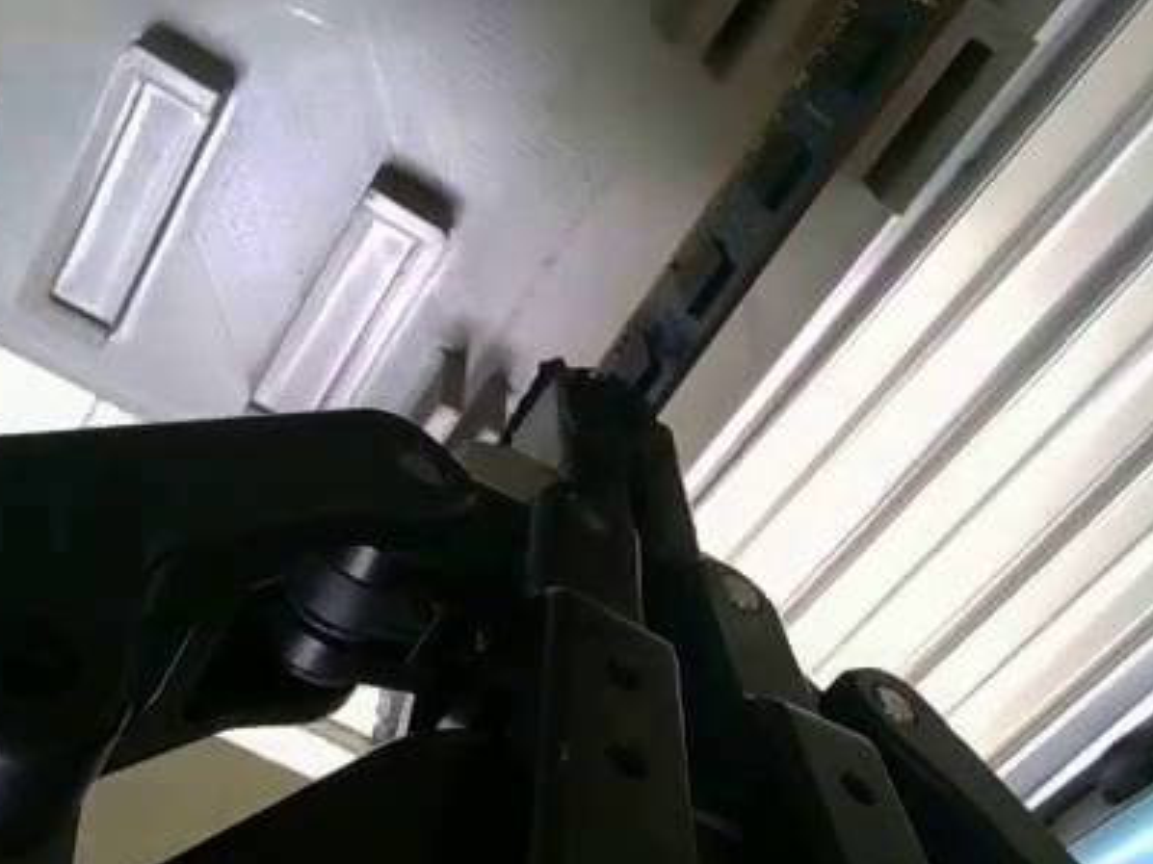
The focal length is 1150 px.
What is the length of the grey plastic holder plate at (143, 157) at its widest or tallest, whichever is longer? (Unit: cm) Just the number. 6.0
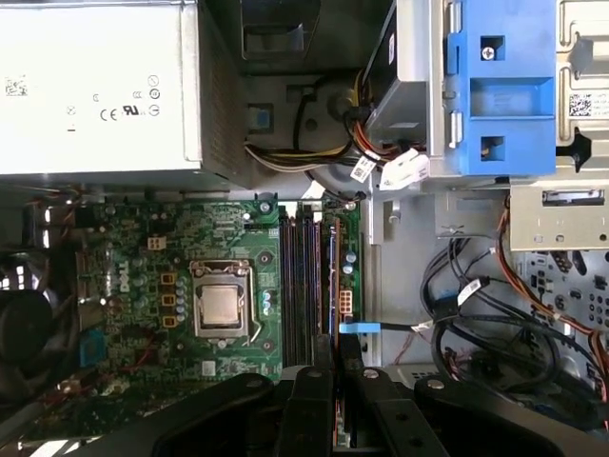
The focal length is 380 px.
What is the length of the CPU socket at its widest or tallest, whichever is longer? (Unit: cm) Just the number. 7.0
